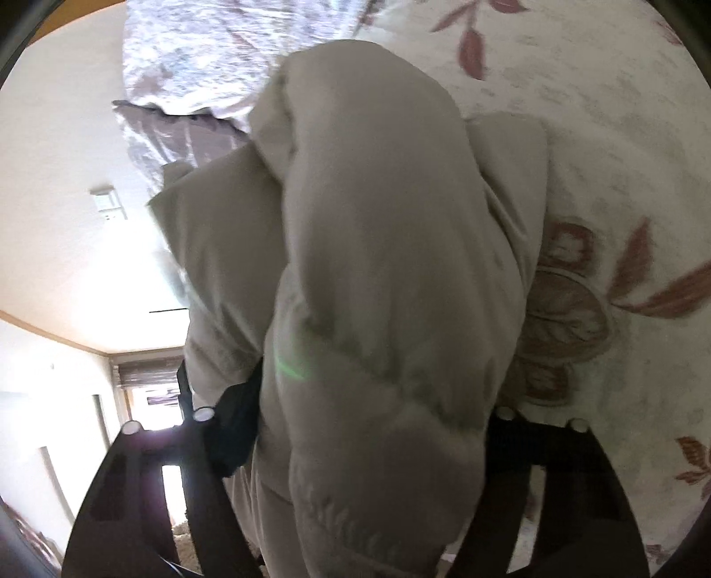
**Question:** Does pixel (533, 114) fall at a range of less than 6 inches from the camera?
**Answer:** Yep

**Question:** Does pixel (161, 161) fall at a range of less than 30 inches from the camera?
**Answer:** Yep

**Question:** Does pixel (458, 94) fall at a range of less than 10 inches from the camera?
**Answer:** Yep

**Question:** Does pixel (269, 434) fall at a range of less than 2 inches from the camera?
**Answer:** Nope

